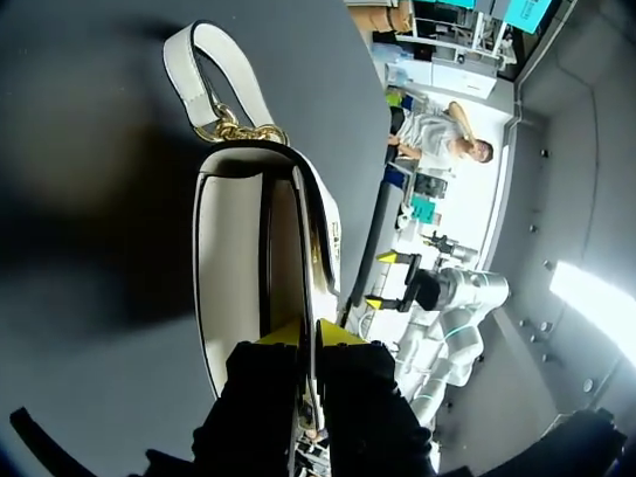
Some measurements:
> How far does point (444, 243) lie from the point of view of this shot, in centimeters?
143 centimeters
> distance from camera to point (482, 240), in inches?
160 inches
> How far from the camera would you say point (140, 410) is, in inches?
6 inches
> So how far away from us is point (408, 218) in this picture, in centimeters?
230 centimeters
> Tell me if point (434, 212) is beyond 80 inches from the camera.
yep
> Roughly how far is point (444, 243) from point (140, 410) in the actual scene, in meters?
1.62 meters
